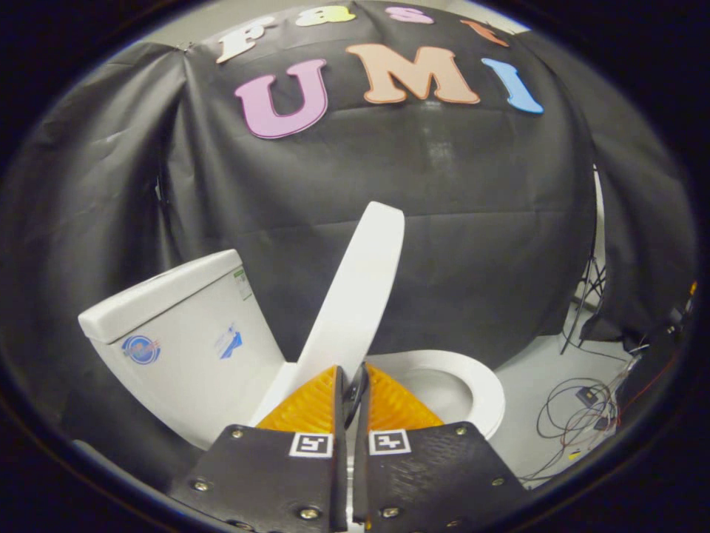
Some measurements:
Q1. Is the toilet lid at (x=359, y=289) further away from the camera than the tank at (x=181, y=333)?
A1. no

